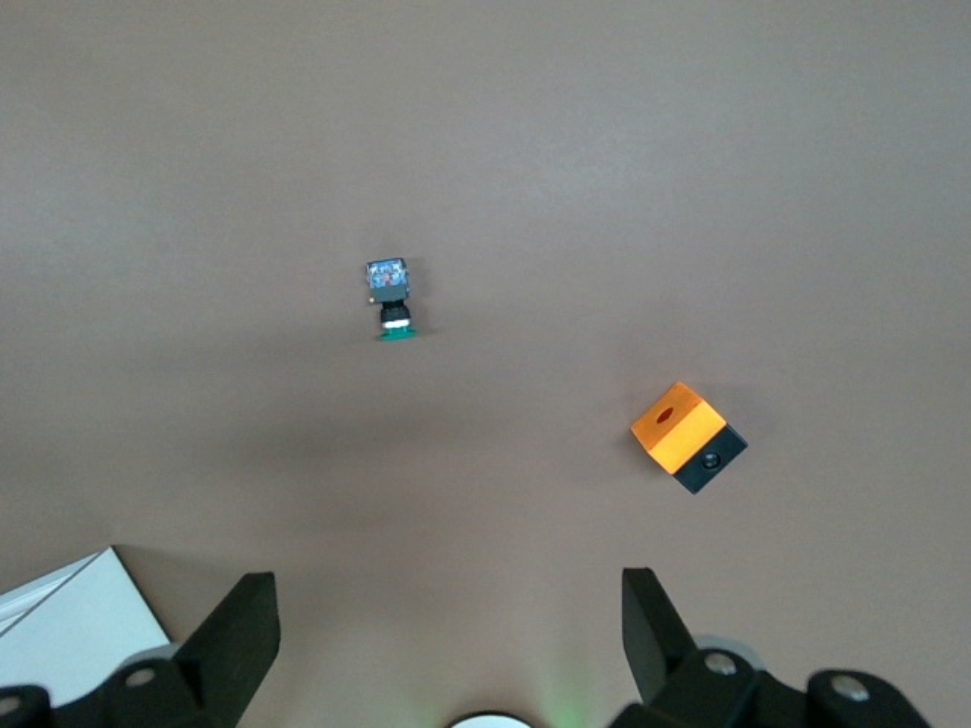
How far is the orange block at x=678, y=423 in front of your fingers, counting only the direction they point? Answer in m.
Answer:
Around 0.380 metres to go.
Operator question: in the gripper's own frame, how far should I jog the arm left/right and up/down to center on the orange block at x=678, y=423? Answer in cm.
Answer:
Move the gripper 19.2 centimetres right and 3.8 centimetres down.
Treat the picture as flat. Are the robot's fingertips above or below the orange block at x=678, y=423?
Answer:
The robot's fingertips appear below the orange block at x=678, y=423 in the picture.
